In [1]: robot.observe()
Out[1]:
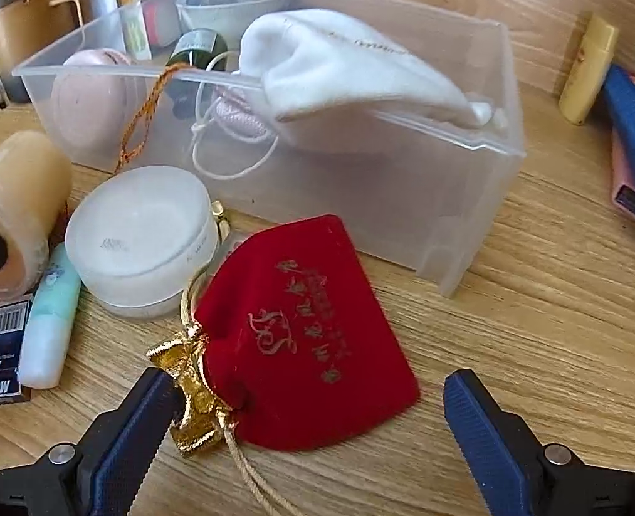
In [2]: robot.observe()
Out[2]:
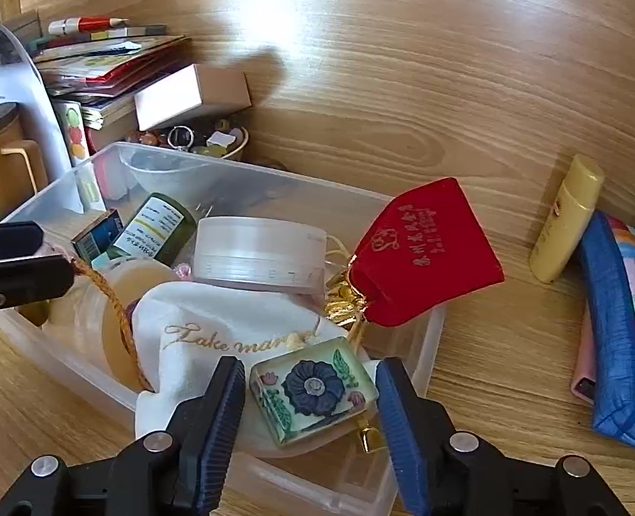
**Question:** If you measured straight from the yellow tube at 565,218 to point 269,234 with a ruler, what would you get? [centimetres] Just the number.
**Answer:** 21.8

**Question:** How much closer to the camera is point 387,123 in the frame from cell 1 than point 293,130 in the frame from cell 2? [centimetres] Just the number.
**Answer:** 22.2

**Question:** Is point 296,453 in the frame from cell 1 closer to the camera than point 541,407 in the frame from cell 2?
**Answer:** yes

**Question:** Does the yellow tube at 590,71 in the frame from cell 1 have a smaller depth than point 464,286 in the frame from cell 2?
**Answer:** no

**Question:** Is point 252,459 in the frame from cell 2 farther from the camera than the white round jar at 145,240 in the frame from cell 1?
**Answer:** no

